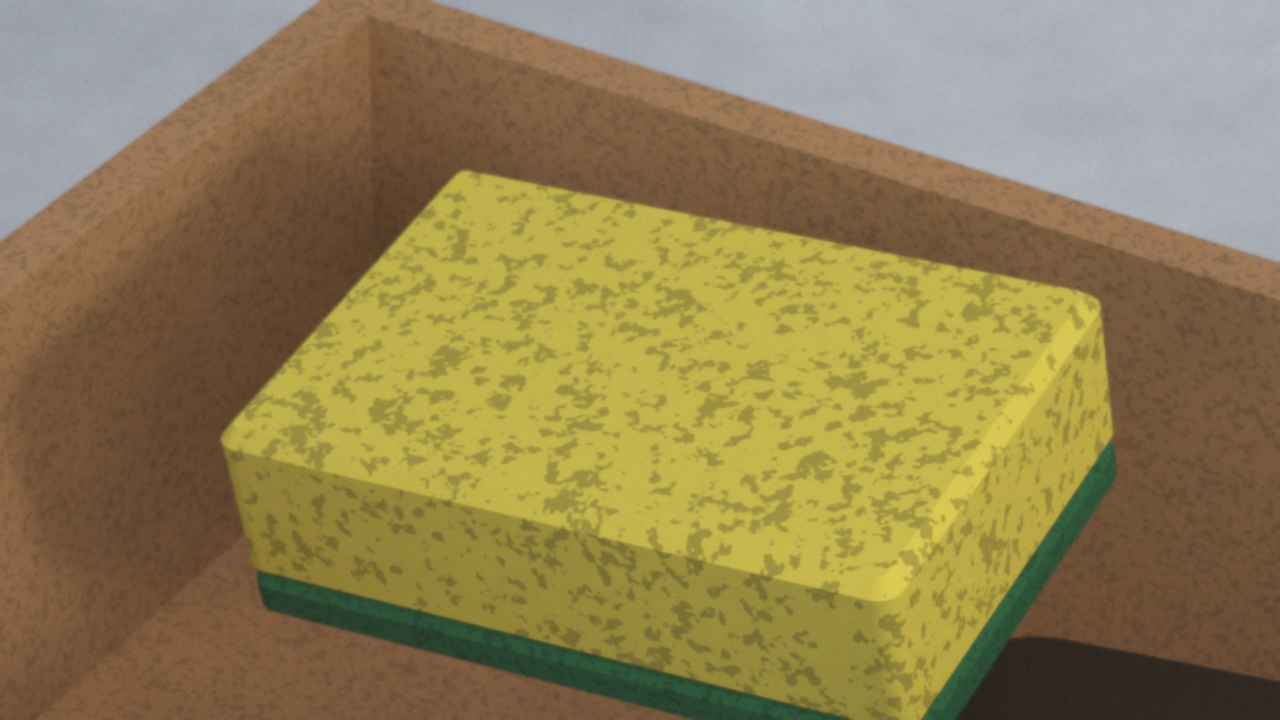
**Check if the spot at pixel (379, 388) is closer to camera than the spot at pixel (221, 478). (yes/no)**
Yes

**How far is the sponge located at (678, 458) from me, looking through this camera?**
54.2 cm from the camera.

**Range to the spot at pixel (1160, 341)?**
Approximately 60.5 cm.

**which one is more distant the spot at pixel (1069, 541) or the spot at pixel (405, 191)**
The spot at pixel (405, 191) is the more distant one.

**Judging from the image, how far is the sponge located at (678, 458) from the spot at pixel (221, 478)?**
It comes to 13.0 cm.

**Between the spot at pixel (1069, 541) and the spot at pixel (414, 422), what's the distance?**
Close to 8.5 cm.

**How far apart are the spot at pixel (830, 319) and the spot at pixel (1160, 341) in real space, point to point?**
Roughly 6.5 cm.

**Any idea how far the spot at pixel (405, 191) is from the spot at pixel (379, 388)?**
roughly 10.6 cm

